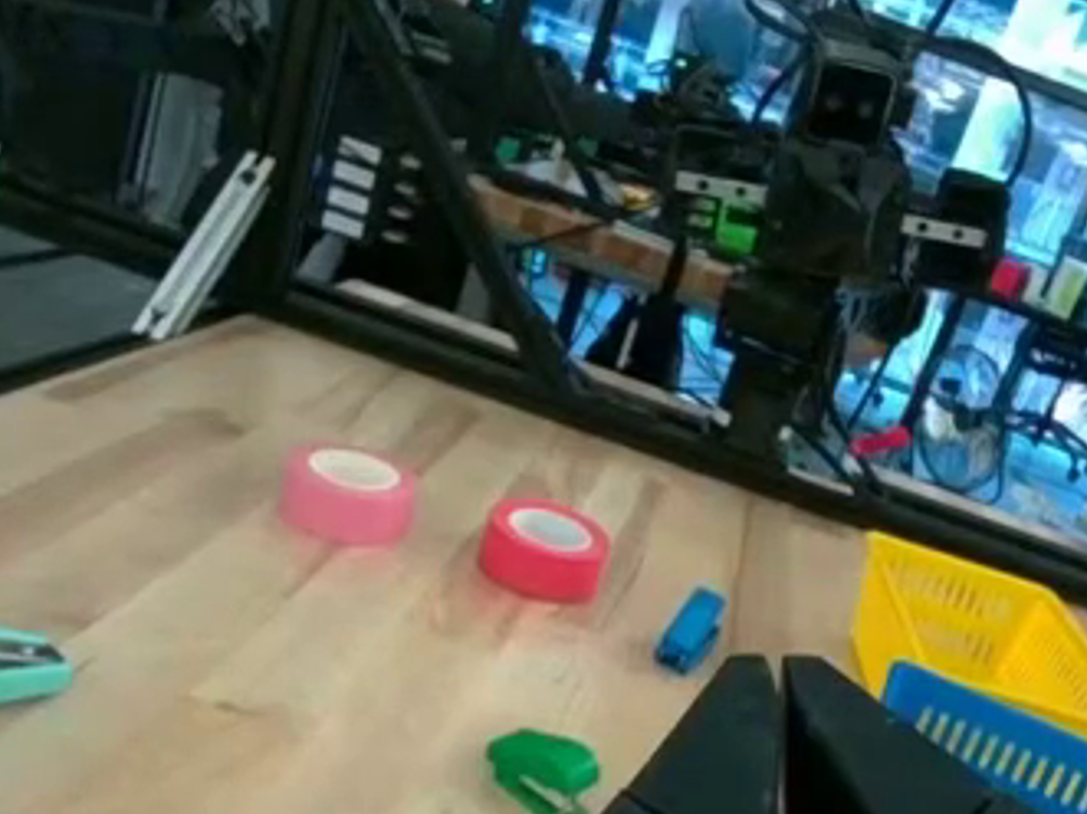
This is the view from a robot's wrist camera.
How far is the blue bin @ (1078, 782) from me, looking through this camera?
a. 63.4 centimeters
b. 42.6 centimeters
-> b. 42.6 centimeters
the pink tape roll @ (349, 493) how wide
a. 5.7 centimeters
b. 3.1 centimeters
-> a. 5.7 centimeters
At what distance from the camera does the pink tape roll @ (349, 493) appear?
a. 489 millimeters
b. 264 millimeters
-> a. 489 millimeters
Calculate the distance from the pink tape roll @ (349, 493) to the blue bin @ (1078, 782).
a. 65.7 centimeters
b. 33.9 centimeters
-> b. 33.9 centimeters
